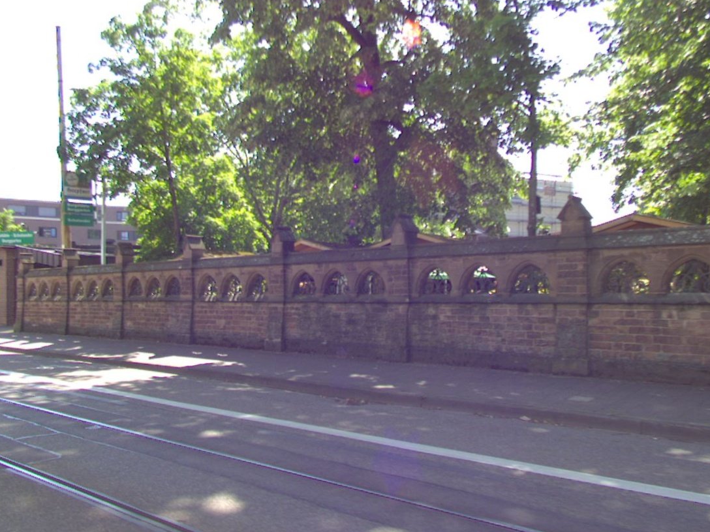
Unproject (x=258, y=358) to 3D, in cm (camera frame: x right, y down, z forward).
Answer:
(-220, 205, 1463)

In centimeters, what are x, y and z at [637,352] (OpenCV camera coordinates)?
(429, 128, 997)

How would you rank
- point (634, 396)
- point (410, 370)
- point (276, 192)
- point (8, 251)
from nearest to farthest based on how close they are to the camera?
point (634, 396) < point (410, 370) < point (8, 251) < point (276, 192)

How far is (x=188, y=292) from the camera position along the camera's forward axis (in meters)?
17.3

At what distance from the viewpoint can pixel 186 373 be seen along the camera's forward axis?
13101 mm

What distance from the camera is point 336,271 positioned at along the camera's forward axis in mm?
14007

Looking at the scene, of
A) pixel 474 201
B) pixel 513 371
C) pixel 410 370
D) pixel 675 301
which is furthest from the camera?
pixel 474 201

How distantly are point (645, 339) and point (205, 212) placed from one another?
15.6 metres

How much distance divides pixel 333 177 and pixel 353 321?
318 inches

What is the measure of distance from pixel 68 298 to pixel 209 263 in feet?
24.9

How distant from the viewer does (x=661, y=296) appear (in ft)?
32.3

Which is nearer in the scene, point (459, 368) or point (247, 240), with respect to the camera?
point (459, 368)

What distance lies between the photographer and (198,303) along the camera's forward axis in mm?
17086

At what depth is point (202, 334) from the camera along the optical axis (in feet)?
55.6

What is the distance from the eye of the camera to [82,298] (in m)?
23.0

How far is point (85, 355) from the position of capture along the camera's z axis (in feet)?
56.1

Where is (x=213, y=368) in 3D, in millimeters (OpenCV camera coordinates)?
(-3037, 2122, 13777)

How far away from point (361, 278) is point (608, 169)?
2331 centimetres

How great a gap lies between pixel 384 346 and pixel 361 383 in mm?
2133

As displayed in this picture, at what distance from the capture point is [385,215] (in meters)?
17.5

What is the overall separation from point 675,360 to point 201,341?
37.0ft

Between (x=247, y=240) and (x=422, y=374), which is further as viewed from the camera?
(x=247, y=240)

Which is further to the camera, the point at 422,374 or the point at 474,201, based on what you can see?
the point at 474,201
